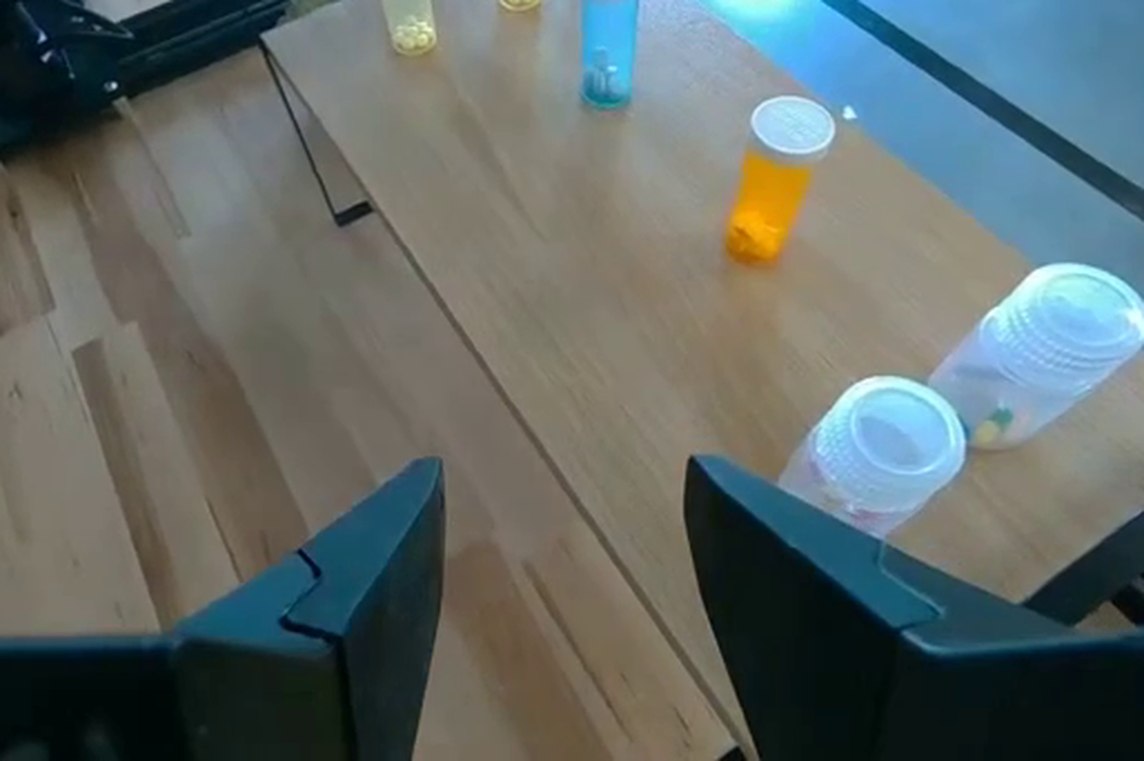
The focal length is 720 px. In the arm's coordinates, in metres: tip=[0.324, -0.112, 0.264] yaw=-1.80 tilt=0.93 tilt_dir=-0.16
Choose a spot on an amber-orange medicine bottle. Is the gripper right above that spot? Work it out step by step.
Amber-orange medicine bottle: pixel (793, 125)
Where the gripper would land: (586, 712)
Gap right in the image ≈ 0.076 m
Gap up in the image ≈ 0.146 m
Image right, in the arm's axes = (cos(yaw), sin(yaw)) = (cos(-1.80), sin(-1.80)) = (-0.227, -0.974)
Image up, in the arm's axes = (-sin(yaw), cos(yaw)) = (0.974, -0.227)
Move = gap right · image right + gap up · image up = 0.076 · (-0.227, -0.974) + 0.146 · (0.974, -0.227) = (0.125, -0.107) m
Goal = tip + move = (0.324, -0.112) + (0.125, -0.107) = (0.449, -0.219) m
Length of the move = √(0.125² + (-0.107)²) = 0.165 m
Lined up (within 0.02 m)? 0.165 ≥ 0.02, so no
